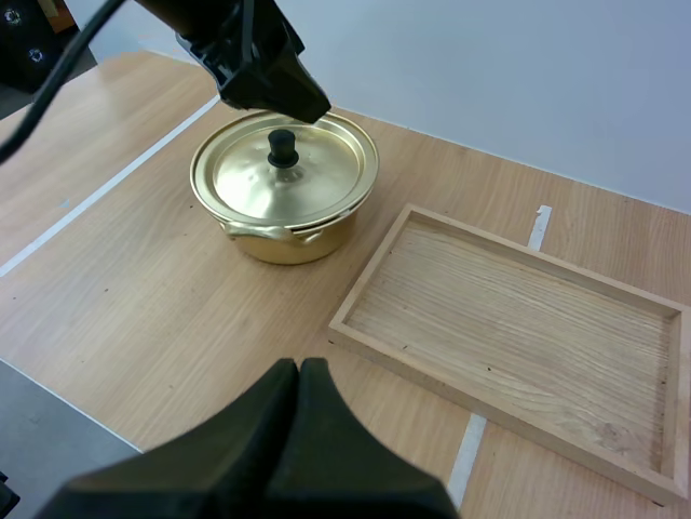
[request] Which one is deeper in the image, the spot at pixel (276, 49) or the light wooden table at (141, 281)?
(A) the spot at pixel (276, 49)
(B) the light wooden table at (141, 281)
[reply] B
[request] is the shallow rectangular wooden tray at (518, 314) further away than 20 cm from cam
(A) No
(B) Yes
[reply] B
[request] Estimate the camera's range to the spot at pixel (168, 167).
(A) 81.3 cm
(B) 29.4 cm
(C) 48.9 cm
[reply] C
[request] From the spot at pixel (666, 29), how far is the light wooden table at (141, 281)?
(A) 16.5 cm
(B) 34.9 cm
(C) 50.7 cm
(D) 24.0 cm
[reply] C
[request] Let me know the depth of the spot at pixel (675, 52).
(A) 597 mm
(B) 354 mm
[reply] B
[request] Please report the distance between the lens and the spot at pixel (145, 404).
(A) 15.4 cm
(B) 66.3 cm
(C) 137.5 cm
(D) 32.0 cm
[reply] D
